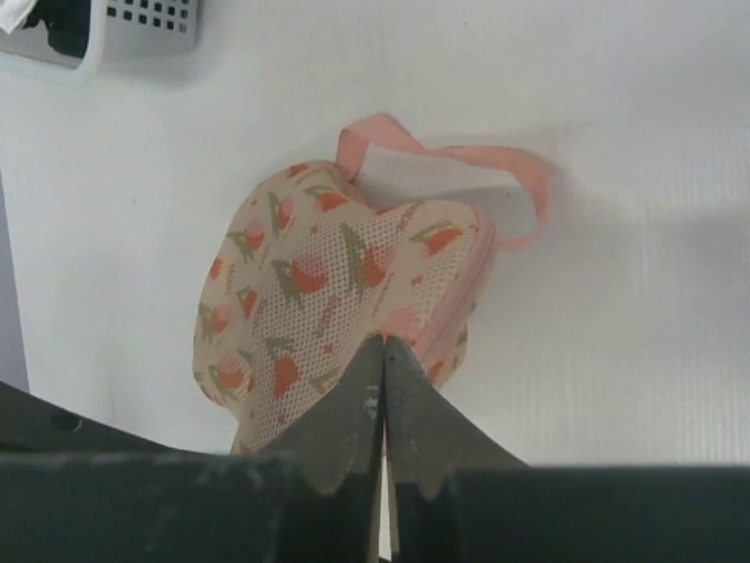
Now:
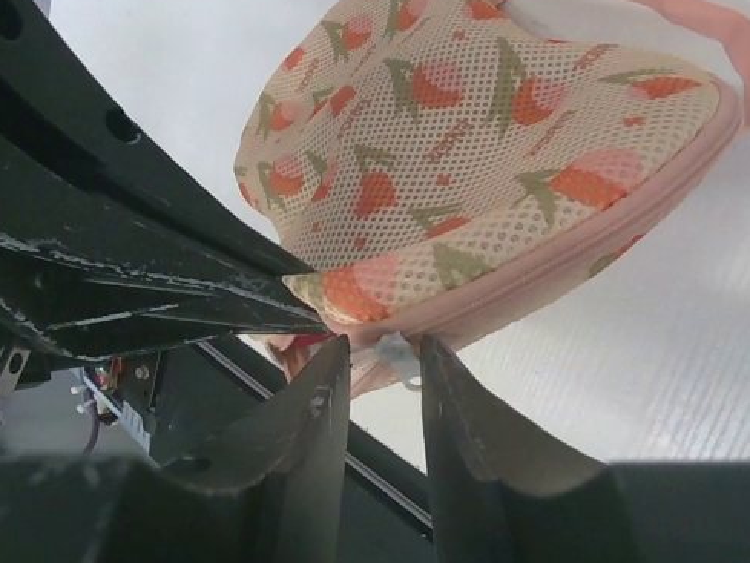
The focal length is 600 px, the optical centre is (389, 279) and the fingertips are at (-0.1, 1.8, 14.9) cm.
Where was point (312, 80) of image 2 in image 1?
[233, 282]
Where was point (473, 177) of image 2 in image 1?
[346, 340]
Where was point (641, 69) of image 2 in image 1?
[433, 224]
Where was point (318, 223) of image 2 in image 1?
[253, 410]
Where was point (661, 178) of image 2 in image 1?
[435, 322]
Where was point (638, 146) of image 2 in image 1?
[416, 303]
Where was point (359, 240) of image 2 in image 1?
[280, 416]
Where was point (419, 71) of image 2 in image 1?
[294, 266]
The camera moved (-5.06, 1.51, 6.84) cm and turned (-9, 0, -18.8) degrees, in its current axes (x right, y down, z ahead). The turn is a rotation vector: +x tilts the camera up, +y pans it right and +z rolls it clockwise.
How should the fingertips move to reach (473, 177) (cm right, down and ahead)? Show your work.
Same point in image 1: (346, 340)
Lens distortion: small
Corrected for the turn = (346, 340) rotated by (9, 0, 18.8) degrees = (344, 230)
Parallax in x = 344 - 473 = -129 px
Pixels from centre = 344 - 389 = -45 px
Depth = (focal length * move right - pixels from centre * move ahead) / parallax = (600 * (-5.06) - (-45) * 6.84) / (-129) = (-3036 - (-307.8)) / (-129) = -2728.2 / (-129) = 21.1 cm
Right of the camera = (x - centre x) * depth / focal length = (473 - 389) * 21.1 / 600 = 3.0 cm
Down from the camera = (y - centre y) * depth / focal length = (177 - 279) * 21.1 / 600 = -3.6 cm
From the fingertips = (right, down, depth) - fingertips = (3.0, -3.6, 21.1) - (-0.1, 1.8, 14.9) = (3.1, -5.4, 6.2) cm
Is that point where the fingertips would close? no
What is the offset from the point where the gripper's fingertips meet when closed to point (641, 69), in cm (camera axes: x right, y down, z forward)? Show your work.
Same point in image 1: (433, 224)
Lens distortion: small
Corrected for the turn = (433, 224) rotated by (9, 0, 18.8) degrees = (465, 146)
Parallax in x = 465 - 641 = -176 px
Pixels from centre = 465 - 389 = 76 px
Depth = (focal length * move right - pixels from centre * move ahead) / parallax = (600 * (-5.06) - 76 * 6.84) / (-176) = (-3036 - 519.84) / (-176) = -3555.84 / (-176) = 20.2 cm
Right of the camera = (x - centre x) * depth / focal length = (641 - 389) * 20.2 / 600 = 8.5 cm
Down from the camera = (y - centre y) * depth / focal length = (69 - 279) * 20.2 / 600 = -7.1 cm
From the fingertips = (right, down, depth) - fingertips = (8.5, -7.1, 20.2) - (-0.1, 1.8, 14.9) = (8.6, -8.9, 5.3) cm
Is that point where the fingertips would close? no
